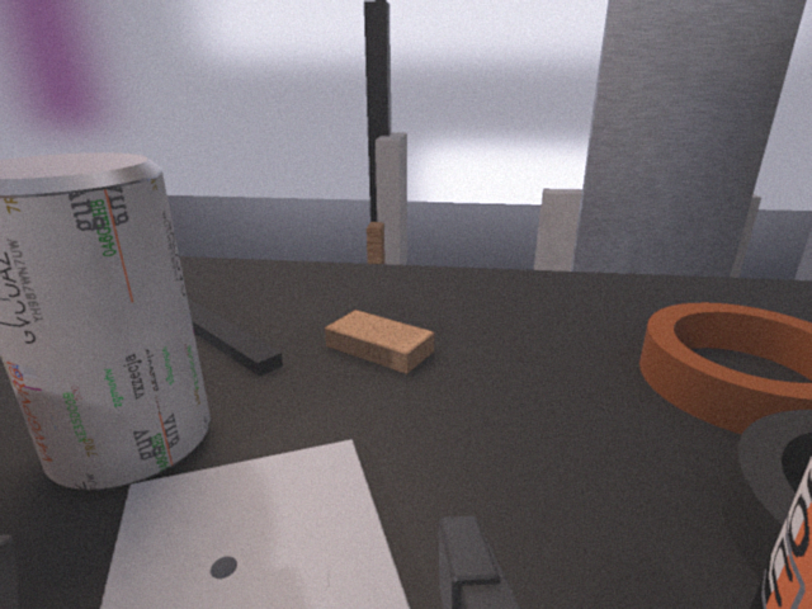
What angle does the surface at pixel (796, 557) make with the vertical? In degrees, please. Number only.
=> 0
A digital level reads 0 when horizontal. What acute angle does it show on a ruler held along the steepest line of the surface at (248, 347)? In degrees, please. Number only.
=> 1
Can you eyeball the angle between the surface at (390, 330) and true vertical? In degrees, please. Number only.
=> 90
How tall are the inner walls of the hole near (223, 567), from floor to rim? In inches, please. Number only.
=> 0.3
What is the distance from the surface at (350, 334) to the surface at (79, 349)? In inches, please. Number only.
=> 5.7
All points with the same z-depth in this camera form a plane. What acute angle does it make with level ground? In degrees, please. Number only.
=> 66
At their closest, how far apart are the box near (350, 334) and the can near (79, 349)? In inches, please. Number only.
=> 3.2
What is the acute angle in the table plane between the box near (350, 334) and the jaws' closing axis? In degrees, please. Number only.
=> 35
